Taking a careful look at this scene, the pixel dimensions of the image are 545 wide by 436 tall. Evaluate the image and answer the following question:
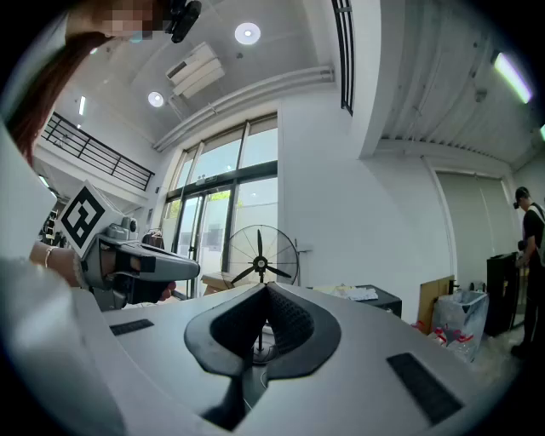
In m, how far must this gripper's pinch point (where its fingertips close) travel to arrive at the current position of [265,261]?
1.170

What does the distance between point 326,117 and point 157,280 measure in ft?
8.860

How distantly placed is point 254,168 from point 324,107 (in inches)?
69.63

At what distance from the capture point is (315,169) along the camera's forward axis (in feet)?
5.228

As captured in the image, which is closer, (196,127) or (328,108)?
(328,108)

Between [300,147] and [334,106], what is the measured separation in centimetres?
124.0

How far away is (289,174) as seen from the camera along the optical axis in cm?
169.6

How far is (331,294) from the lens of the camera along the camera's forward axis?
0.630m

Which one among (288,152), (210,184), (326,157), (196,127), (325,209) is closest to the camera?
(325,209)

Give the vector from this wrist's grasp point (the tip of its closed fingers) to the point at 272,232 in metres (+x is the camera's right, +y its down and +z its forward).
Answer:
(0.021, 0.092, 1.301)

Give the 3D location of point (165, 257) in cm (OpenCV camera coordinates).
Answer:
(-12.3, 4.4, 12.3)

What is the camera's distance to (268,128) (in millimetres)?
2572

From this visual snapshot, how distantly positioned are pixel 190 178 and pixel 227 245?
2.299 m

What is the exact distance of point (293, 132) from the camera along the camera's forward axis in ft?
6.190

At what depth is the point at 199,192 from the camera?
8.679 feet

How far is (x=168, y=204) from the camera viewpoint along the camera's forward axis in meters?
3.132

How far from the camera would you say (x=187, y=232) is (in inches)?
98.33

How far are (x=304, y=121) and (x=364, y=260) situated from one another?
2295mm

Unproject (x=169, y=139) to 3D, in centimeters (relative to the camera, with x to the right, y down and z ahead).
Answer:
(-316.0, -250.7, 299.9)

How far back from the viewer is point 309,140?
68.78 inches

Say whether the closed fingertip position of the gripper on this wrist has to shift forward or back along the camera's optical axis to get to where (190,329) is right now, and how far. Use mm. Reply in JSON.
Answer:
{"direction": "back", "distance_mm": 65}

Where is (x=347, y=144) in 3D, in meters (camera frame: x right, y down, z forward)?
(1.094, -1.083, 1.539)

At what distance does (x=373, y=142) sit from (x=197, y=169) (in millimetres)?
3706

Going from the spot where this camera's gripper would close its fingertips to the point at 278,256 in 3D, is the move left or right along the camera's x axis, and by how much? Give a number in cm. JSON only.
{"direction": "right", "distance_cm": 9.8}

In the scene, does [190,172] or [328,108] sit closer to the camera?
[328,108]

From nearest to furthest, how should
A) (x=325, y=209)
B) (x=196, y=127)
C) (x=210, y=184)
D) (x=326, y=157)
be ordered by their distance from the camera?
(x=325, y=209) < (x=326, y=157) < (x=210, y=184) < (x=196, y=127)
